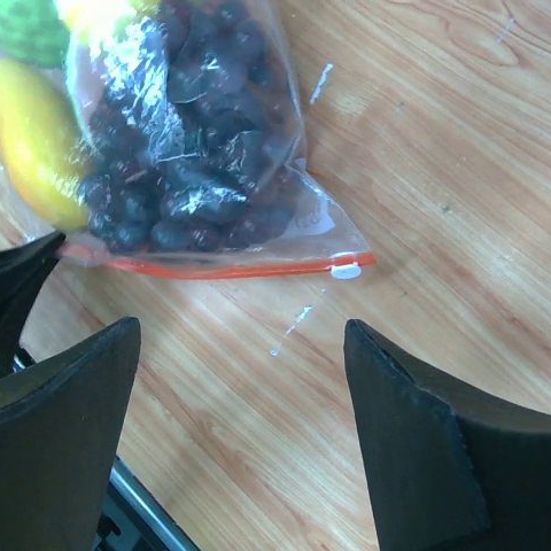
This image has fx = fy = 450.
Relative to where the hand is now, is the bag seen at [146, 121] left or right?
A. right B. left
B. left

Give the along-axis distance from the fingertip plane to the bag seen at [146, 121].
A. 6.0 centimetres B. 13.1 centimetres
B. 13.1 centimetres

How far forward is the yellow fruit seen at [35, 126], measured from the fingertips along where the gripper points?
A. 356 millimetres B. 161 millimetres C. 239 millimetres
B. 161 millimetres

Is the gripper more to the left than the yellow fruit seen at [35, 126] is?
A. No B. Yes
A. No

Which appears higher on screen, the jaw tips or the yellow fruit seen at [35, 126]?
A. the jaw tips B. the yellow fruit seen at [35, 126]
B. the yellow fruit seen at [35, 126]

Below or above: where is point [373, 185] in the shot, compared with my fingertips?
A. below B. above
B. above

